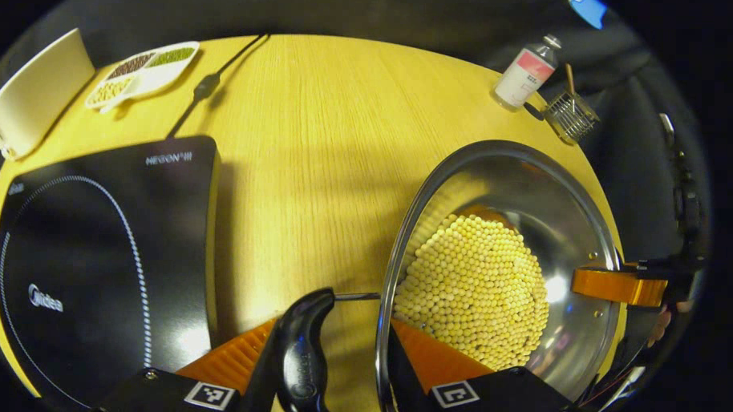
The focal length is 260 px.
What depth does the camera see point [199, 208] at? 11.8cm
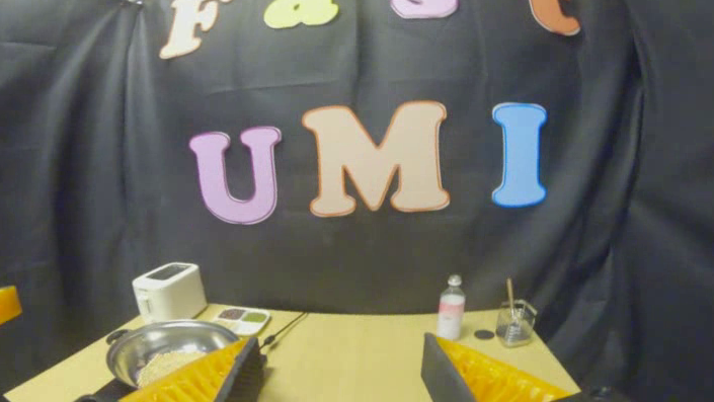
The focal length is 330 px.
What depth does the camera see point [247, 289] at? 94.8cm
